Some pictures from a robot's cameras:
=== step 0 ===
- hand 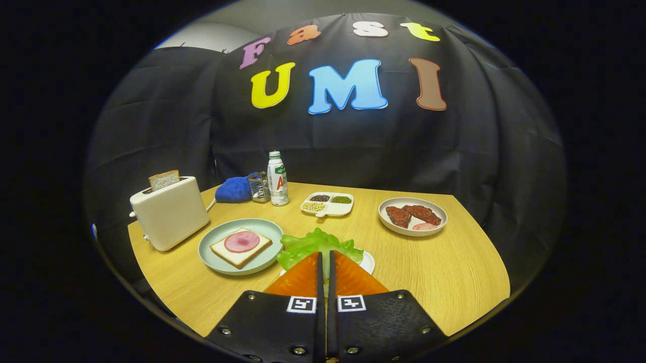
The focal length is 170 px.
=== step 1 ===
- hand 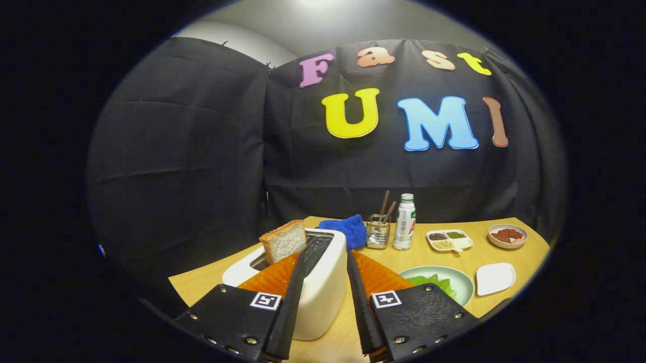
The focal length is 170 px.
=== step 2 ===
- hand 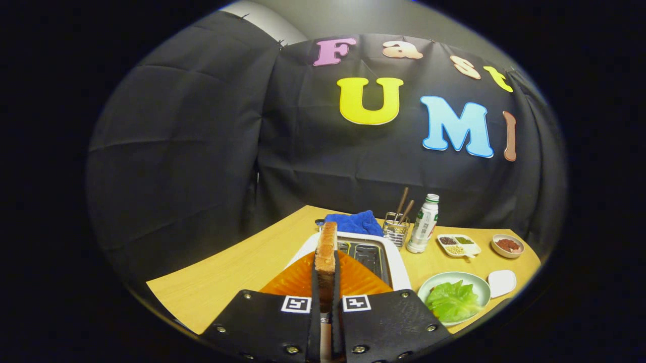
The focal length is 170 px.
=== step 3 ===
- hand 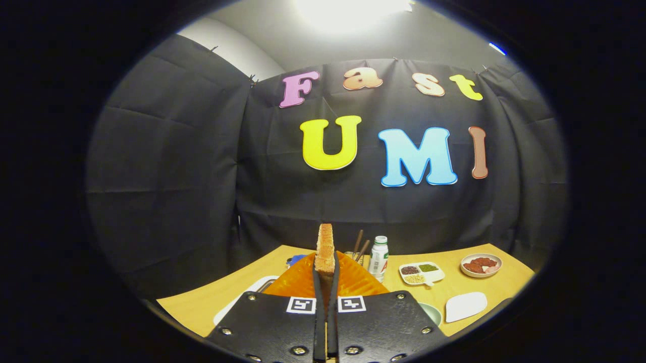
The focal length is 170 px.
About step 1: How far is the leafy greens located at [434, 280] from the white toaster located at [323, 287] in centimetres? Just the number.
30.3
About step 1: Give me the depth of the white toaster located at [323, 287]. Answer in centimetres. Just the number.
14.6
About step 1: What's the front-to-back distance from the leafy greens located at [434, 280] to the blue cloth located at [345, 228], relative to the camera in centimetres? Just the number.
27.5
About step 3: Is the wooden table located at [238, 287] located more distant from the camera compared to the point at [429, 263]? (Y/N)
N
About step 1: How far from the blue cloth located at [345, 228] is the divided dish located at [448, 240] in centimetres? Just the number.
37.5
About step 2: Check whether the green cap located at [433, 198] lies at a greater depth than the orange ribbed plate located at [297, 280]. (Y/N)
Y
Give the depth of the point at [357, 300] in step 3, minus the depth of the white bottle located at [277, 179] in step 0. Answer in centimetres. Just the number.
-45.8
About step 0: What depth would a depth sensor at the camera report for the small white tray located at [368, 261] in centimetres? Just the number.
26.9
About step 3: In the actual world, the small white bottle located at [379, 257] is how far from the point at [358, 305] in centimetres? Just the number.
42.5
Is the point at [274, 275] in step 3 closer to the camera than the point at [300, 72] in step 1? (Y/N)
Y
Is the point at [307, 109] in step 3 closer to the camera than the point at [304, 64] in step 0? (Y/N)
N
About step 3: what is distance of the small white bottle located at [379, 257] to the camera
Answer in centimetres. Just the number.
42.6
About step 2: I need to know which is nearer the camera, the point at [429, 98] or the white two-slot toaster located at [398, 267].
white two-slot toaster located at [398, 267]
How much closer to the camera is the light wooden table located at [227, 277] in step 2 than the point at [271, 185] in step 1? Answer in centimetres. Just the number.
76.3
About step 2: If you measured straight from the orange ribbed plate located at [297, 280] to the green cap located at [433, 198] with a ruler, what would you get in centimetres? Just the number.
41.5
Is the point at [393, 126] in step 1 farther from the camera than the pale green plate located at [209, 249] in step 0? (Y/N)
Y
